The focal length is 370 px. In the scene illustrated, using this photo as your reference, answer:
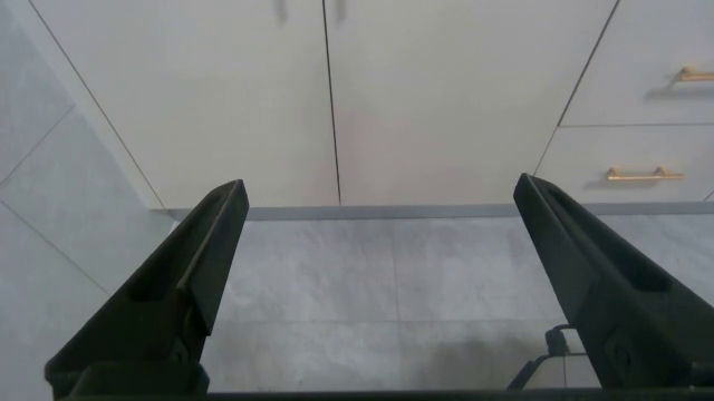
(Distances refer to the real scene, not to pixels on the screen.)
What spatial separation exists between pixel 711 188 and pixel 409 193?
2.298 ft

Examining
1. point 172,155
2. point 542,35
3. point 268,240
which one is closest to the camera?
point 542,35

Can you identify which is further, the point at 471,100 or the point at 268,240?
the point at 268,240

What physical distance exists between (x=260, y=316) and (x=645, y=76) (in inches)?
34.96

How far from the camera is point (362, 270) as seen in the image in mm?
907

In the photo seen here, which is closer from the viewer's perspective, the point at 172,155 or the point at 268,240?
the point at 172,155

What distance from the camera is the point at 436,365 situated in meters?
0.749

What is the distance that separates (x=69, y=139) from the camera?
64.9 centimetres

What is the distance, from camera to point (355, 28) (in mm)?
548

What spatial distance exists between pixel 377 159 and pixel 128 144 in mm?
508

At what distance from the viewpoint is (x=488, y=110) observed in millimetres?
669

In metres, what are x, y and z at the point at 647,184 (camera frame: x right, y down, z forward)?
(0.658, -0.047, 0.812)

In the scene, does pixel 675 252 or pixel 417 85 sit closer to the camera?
pixel 417 85

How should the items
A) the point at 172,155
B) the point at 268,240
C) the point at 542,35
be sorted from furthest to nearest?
1. the point at 268,240
2. the point at 172,155
3. the point at 542,35

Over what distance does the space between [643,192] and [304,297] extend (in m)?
0.828

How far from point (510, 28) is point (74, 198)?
0.807 m

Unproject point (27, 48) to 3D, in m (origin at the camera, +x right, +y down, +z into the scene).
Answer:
(-0.520, -0.247, 0.562)

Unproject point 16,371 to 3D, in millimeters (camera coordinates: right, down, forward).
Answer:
(-529, 259, 553)

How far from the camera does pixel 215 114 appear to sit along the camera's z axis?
2.198 ft

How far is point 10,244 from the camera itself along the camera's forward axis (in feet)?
1.780

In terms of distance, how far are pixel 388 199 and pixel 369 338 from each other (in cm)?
31.6

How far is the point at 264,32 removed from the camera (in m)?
0.554

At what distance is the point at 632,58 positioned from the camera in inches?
23.18
